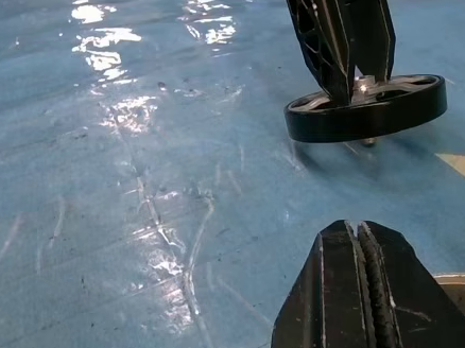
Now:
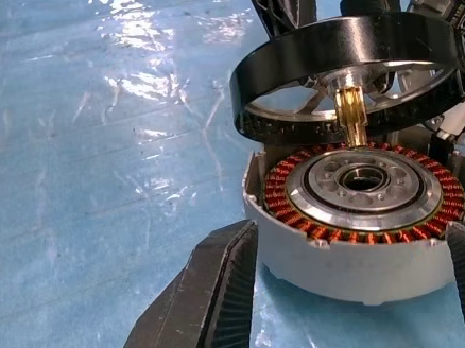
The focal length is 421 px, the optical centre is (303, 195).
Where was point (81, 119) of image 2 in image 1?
[5, 264]
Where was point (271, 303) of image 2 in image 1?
out of view
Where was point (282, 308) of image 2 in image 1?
out of view
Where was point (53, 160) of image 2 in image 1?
out of view
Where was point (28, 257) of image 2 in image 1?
out of view
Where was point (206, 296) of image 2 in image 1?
on the gripper
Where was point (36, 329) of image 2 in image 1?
out of view
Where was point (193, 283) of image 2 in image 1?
on the gripper
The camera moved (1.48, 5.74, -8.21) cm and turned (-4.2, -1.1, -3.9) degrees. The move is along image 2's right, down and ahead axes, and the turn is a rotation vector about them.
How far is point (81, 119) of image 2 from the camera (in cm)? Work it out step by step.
Same point in image 1: (5, 264)
Lens distortion: small
Corrected for the turn = (5, 264) rotated by (4.2, 1.1, 3.9) degrees = (16, 212)
Parallax in y = 212 - 119 = 93 px
Pixels from centre = 212 - 195 = 17 px
Depth = (focal length * move down - pixels from centre * move ahead) / parallax = (421 * 5.74 - 17 * (-8.21)) / 93 = (2416.54 - (-139.57)) / 93 = 2556.11 / 93 = 27.5 cm
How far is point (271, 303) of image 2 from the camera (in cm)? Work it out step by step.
Same point in image 1: out of view, so can't triangulate
Estimated depth ~ 17.0 cm
